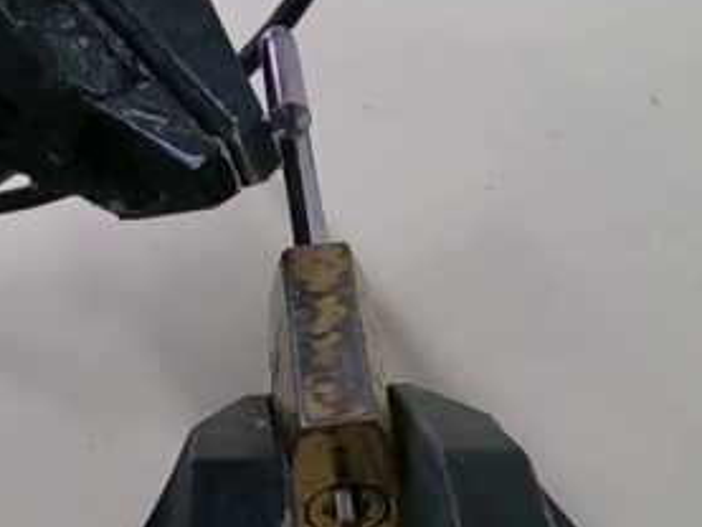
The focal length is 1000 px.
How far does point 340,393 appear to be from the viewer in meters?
0.091

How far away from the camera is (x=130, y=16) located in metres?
0.114

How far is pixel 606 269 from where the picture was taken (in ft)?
0.854

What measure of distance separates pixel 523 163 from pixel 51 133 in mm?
200

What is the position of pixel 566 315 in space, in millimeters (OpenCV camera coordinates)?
(52, 13, 253)

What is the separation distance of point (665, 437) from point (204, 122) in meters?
0.150

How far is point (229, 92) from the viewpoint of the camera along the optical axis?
10.7 centimetres

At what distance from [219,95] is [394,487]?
0.046 meters

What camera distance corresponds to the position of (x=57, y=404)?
0.280 metres

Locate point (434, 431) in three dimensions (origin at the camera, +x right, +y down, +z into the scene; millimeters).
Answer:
(7, 14, 85)

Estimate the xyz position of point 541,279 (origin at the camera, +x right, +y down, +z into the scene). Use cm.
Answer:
(4.8, 0.5, 26.4)

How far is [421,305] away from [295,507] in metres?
0.180

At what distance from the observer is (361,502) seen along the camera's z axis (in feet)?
0.293

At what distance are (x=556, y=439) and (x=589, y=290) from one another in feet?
0.151

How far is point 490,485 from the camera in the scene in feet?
0.249

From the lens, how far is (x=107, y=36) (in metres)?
0.115

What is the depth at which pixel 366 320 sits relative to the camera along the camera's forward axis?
0.102 m
